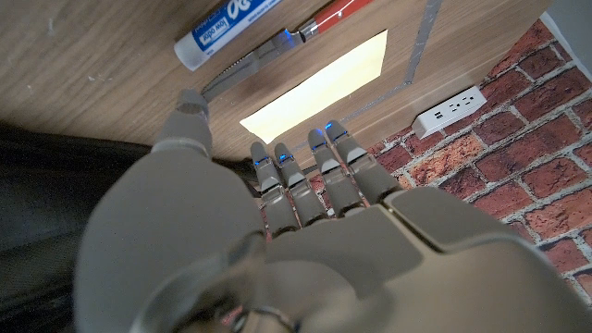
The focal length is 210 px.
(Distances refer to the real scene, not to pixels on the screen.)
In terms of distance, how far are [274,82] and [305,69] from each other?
3.7 centimetres

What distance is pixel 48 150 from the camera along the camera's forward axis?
0.17m

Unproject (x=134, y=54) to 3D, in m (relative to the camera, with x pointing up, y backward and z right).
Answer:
(0.075, -0.143, -0.109)

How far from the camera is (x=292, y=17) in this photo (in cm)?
16.4

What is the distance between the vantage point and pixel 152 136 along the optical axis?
0.22 m

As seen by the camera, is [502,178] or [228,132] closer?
[228,132]

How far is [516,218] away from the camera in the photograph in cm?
48.4

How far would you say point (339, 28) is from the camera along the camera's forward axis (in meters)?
0.19

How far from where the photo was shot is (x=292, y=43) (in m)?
0.18

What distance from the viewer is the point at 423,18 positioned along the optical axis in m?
0.23

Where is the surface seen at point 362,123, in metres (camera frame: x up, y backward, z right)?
(0.092, -0.427, 0.147)

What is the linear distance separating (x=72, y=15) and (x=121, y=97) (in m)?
0.06

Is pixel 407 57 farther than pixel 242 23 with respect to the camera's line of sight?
Yes

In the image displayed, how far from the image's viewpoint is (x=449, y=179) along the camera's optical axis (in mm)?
549

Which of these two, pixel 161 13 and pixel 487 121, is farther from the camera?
pixel 487 121

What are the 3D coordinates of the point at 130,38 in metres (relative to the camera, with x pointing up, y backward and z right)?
(0.080, -0.134, -0.105)

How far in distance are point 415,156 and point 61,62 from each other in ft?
2.23

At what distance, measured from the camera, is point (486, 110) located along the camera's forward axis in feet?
1.74

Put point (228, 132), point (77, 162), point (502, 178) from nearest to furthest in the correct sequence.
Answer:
1. point (77, 162)
2. point (228, 132)
3. point (502, 178)

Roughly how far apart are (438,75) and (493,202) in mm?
352

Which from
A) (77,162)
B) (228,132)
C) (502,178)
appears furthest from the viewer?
(502,178)

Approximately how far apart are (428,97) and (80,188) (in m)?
0.57

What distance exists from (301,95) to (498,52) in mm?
411
